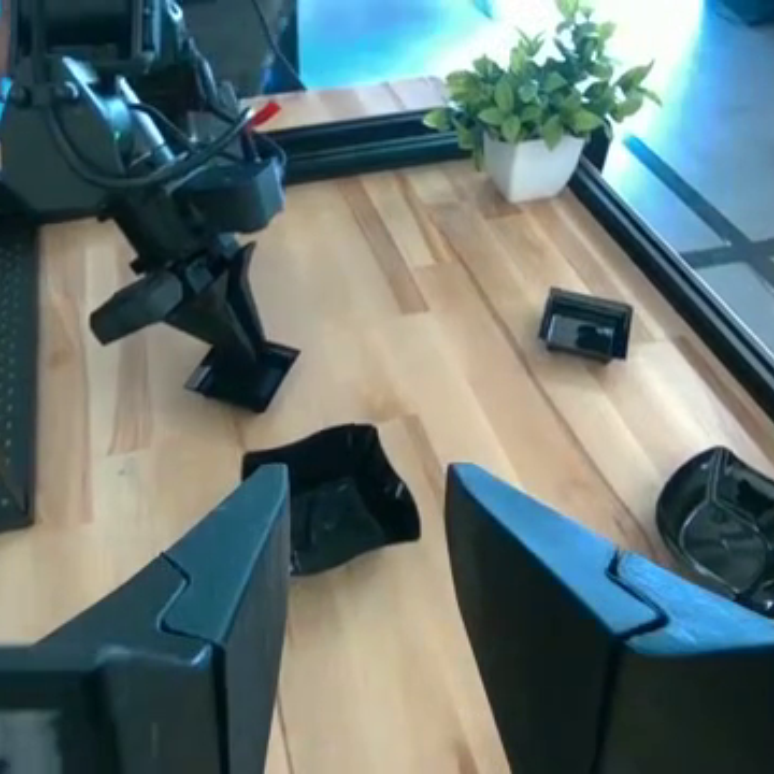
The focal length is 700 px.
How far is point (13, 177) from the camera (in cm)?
36.2
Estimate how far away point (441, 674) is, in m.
0.362
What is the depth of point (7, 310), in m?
0.555
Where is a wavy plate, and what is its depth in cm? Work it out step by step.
Position in the image: (332, 506)
Edges: (309, 435), (352, 557)
Apparent span = √((352 - 309)² + (557 - 435)²) = 129 px
True span ≈ 7.6 cm
Depth = focal length × true span / apparent span = 700 × 7.6 / 129 = 41.2 cm
